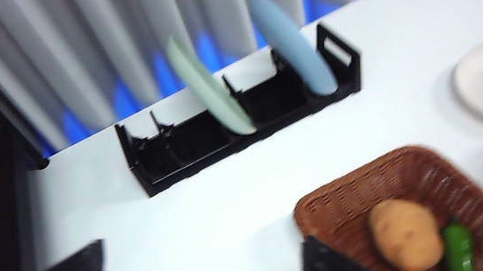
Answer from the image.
(1) If the camera had to face the potato squarely, which way would it rotate, right or left?
Solution: right
(2) Moving sideways at a steady speed, the potato would exit the picture slowest by heading which way, left or right?
Solution: left
